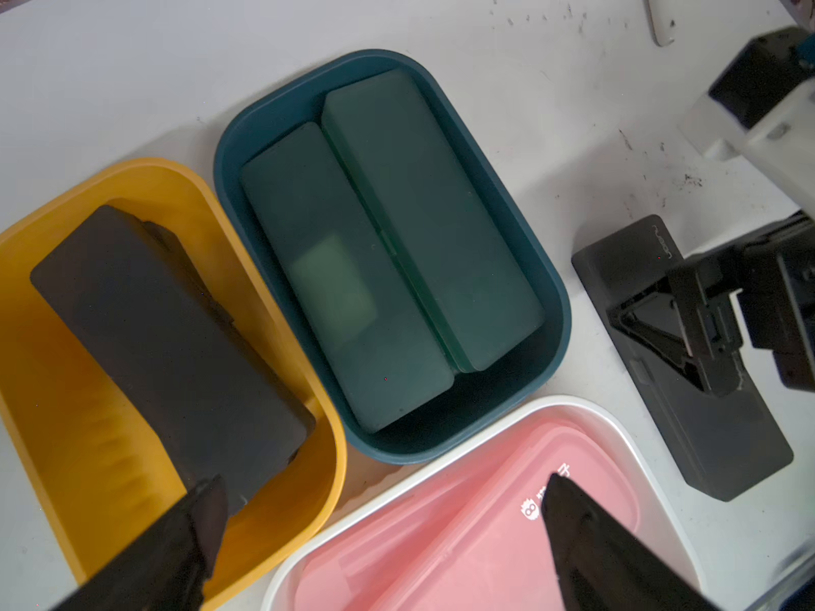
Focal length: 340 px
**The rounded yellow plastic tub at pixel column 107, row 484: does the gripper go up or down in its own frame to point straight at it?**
down

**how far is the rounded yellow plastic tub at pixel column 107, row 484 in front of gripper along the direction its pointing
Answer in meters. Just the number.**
0.085

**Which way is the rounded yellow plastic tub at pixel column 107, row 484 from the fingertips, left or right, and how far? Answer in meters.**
0.180 left

